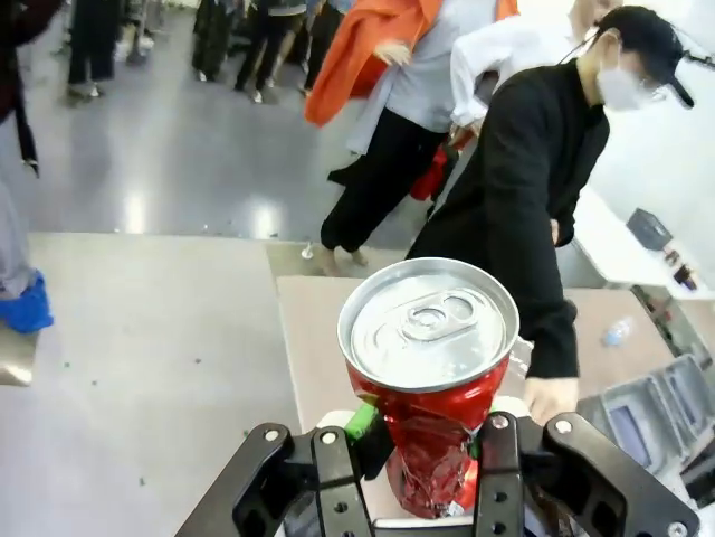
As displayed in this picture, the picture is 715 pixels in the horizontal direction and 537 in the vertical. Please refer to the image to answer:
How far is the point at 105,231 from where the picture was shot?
171.9cm

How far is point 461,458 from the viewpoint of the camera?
0.125 metres

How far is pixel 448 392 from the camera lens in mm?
101

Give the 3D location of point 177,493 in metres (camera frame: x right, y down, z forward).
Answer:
(-0.578, 0.703, 1.078)

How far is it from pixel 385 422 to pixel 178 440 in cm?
135.8

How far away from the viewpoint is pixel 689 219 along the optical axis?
242.2 cm

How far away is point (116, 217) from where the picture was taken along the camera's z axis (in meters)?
1.776

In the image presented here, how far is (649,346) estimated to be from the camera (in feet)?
3.233

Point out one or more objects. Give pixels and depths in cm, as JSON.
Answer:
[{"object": "crushed red can", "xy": [430, 336], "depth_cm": 11.3}]

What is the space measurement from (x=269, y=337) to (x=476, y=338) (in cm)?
159.5

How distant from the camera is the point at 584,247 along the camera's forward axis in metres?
1.277

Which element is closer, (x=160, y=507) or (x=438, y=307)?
(x=438, y=307)

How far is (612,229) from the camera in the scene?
1.555 metres

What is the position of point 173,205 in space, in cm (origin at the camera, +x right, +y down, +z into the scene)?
(-95.7, -36.0, 194.6)

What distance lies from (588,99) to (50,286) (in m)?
1.987

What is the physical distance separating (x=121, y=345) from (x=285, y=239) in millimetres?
1013

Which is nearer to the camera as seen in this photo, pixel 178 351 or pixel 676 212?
pixel 178 351
